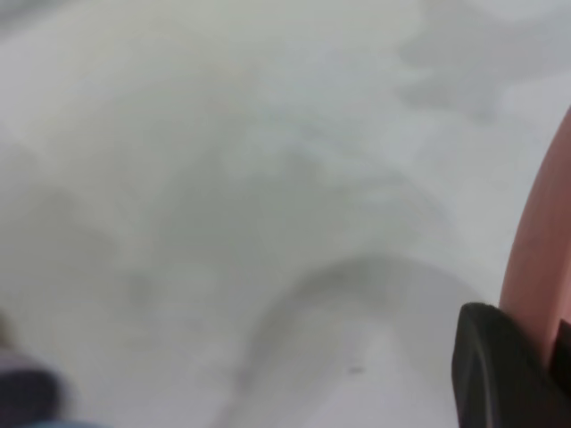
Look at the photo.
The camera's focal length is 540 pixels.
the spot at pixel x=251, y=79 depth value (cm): 42.1
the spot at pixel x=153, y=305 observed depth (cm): 34.0
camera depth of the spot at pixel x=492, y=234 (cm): 43.7
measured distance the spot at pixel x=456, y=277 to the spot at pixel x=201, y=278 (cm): 19.1
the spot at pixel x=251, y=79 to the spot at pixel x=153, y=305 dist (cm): 18.9
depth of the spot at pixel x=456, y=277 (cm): 41.2
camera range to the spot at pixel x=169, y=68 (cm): 40.2
